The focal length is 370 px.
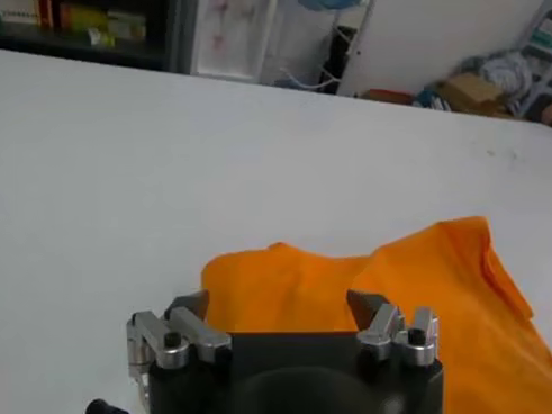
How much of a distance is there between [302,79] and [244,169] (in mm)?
1724

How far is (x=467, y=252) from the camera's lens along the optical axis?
1.078 ft

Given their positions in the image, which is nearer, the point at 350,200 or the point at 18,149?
the point at 18,149

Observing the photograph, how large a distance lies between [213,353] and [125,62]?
1539 mm

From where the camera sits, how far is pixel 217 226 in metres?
0.32

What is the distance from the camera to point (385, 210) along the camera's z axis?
1.357ft

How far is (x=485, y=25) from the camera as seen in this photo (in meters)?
2.17

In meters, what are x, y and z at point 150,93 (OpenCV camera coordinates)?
(-0.164, -0.147, 0.477)

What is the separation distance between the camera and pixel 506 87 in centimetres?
226.8

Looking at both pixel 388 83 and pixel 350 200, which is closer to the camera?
pixel 350 200

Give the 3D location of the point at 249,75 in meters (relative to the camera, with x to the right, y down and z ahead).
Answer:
(-0.114, -0.545, 1.541)

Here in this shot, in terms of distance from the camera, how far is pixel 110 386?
20.2 centimetres

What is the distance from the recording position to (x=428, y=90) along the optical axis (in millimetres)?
2214

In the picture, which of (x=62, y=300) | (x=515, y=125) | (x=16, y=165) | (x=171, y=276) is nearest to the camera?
(x=62, y=300)

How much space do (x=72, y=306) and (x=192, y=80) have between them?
399 mm

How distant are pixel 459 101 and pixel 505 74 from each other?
1.293ft

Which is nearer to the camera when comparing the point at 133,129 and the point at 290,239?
the point at 290,239

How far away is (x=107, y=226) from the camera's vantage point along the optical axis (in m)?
0.29

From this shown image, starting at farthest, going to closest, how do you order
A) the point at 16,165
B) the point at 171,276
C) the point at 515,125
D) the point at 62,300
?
1. the point at 515,125
2. the point at 16,165
3. the point at 171,276
4. the point at 62,300

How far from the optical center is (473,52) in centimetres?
227.8

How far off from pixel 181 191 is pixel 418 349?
25.3 centimetres

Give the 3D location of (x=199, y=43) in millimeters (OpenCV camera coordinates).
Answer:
(-290, -618, 1390)

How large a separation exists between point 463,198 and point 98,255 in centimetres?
43.8
